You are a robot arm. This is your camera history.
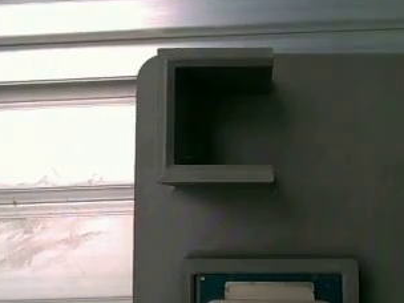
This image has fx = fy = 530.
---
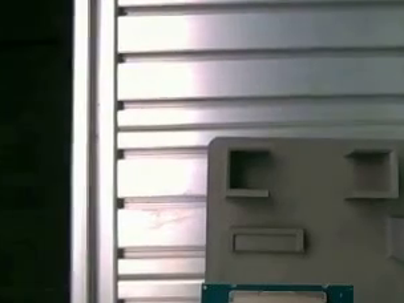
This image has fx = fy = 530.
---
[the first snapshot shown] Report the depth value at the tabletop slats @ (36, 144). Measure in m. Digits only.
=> 0.199
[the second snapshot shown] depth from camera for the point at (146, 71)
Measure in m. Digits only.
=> 0.440
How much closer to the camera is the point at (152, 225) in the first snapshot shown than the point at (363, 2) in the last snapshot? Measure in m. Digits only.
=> 0.240
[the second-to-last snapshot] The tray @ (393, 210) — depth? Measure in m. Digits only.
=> 0.178
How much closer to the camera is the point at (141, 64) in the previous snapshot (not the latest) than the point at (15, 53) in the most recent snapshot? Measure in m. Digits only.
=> 1.125
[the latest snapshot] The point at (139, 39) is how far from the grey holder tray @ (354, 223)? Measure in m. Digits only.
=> 0.230
